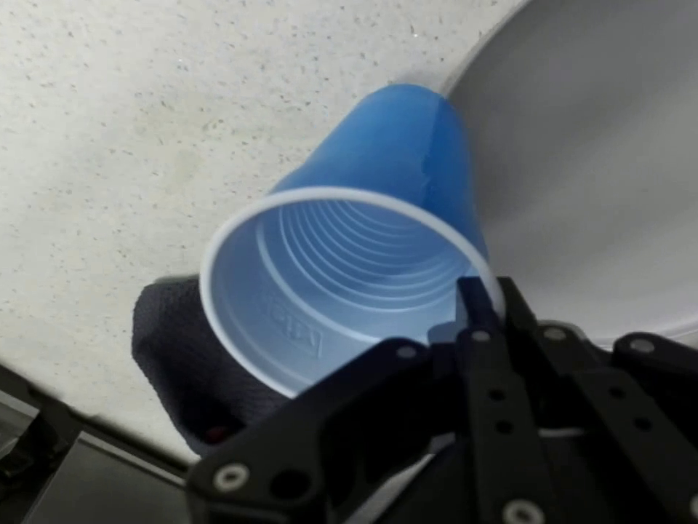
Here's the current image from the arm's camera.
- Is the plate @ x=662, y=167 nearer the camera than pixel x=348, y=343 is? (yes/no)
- No.
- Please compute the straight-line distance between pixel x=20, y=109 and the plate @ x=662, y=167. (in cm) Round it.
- About 35 centimeters.
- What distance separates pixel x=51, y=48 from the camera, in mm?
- About 273 millimeters.
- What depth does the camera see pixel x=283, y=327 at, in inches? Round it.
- About 8 inches.
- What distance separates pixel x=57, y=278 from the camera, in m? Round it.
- About 0.38 meters.
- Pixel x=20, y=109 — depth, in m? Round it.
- About 0.30 meters.
